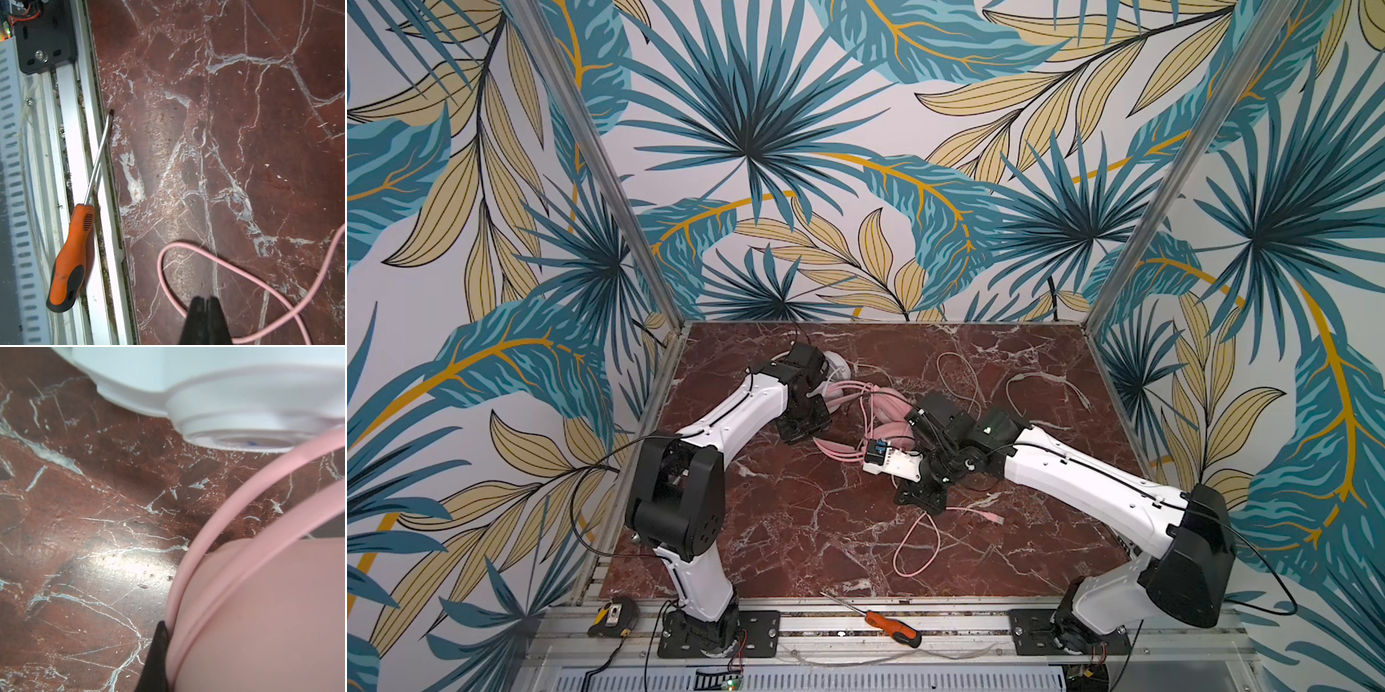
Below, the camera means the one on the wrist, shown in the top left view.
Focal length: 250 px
(1) How far into the scene is the screwdriver located at (71,255), counting from the camera (inches)? Answer in JSON.
Solution: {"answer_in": 10.7}
(2) What's the distance between the screwdriver located at (71,255) and the spot at pixel (87,54) (inches)? Answer in JSON.
Solution: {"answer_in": 8.2}
(3) At what distance from the camera does the spot at pixel (223,70) appear (inches)? Answer in JSON.
Solution: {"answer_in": 9.9}
(4) what depth is the spot at pixel (110,175) at
Measure in inches. Answer in JSON.
Solution: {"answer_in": 11.4}
(5) Relative to the camera, is the spot at pixel (3,163) nearer than the spot at pixel (150,31)? Answer in JSON.
Solution: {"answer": false}
